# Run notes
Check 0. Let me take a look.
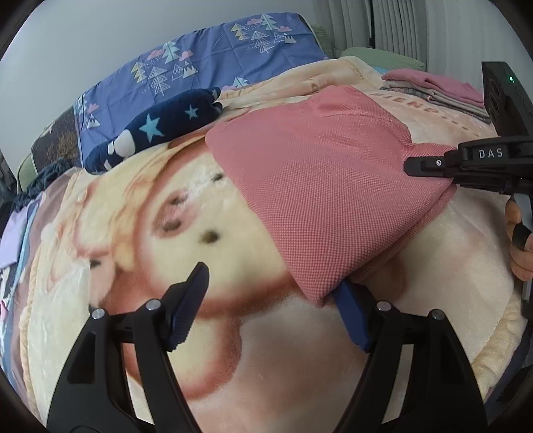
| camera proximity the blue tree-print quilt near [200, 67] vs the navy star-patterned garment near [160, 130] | the navy star-patterned garment |
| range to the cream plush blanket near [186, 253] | 17.2 centimetres |
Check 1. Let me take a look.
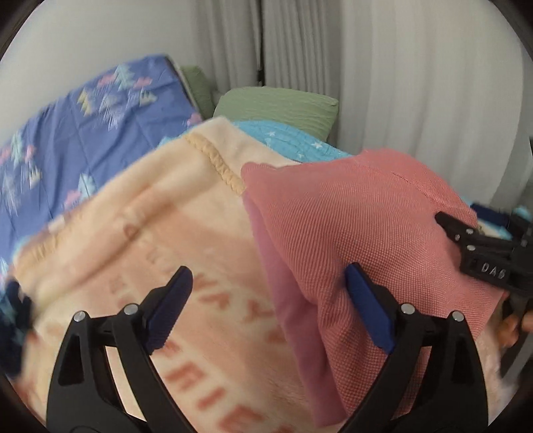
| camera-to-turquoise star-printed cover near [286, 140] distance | 50.7 centimetres |
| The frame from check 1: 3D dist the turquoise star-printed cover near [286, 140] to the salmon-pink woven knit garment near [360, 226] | 42.8 centimetres |
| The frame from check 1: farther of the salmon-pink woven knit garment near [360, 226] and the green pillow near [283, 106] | the green pillow |
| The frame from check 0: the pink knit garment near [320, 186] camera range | 14.3 centimetres |
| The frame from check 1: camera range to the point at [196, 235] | 29.2 centimetres |
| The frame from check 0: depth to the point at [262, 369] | 9.7 centimetres |
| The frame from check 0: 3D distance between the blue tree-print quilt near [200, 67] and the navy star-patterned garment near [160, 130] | 78.1 centimetres |
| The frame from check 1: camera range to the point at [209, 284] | 18.4 centimetres |
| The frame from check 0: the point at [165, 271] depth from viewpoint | 16.2 centimetres |
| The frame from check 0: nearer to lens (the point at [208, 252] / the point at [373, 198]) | the point at [373, 198] |
